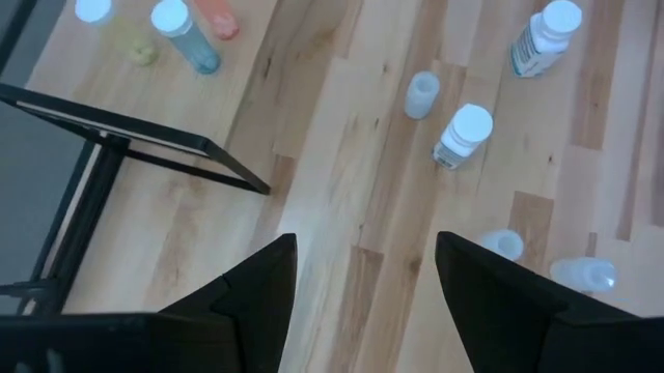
If columns are counted from the image's right edge, is the orange-bodied bottle seen at (220, 16)'s column number minus the small white-capped bottle seen at (422, 91)'s negative or positive? Return JSON.
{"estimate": "positive"}
Sweeping your eyes across this photo in one direction, from which side, left or right, should you start so that the small white-capped bottle seen at (422, 91) is seen before the orange-bodied bottle seen at (220, 16)? Return JSON.
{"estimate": "right"}
From the camera's view, if the gripper moved a little leftward, would the space between it and the white-capped medicine bottle seen at (541, 46) get larger or smaller? Return JSON.
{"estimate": "larger"}
If a vertical line swept across the image from left to right, which would it hit last: the white-capped medicine bottle seen at (541, 46) or the cap seen at (171, 17)? Return JSON.
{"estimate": "the white-capped medicine bottle"}
Sorting the small white-capped bottle seen at (422, 91) and the orange-bodied bottle seen at (220, 16) by pixel row counted from the top, largest first, which ends up first in the list: the small white-capped bottle seen at (422, 91) or the orange-bodied bottle seen at (220, 16)? Return JSON.
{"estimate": "the small white-capped bottle"}
